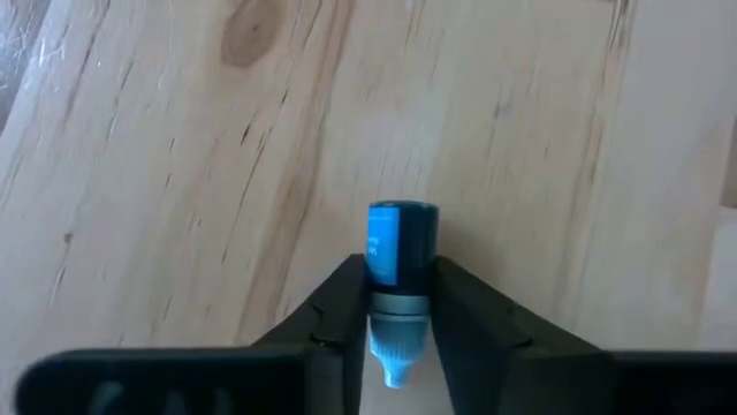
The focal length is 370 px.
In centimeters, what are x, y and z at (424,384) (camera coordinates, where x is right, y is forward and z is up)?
(1.5, 10.3, -4.8)

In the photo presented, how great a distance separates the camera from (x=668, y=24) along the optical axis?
0.112 m

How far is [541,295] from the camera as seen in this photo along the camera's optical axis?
0.347 feet

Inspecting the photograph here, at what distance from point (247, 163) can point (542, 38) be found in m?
0.095

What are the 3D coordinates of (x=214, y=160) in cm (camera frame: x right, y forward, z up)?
(-4.5, 10.7, 1.4)

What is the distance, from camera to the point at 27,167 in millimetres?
106

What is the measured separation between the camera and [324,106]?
10.8 cm

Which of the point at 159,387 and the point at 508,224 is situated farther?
the point at 508,224

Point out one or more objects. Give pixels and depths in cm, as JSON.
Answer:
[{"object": "blue food coloring bottle", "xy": [399, 259], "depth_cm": 8.6}]

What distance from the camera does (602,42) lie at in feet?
0.365

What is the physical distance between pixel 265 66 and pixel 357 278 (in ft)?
0.223

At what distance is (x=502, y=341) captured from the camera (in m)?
0.061

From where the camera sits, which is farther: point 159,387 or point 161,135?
point 161,135

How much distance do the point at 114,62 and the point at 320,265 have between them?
0.278 ft

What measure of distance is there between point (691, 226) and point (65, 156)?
0.600 feet

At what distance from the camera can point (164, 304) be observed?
10.4 cm

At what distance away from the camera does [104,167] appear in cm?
10.6
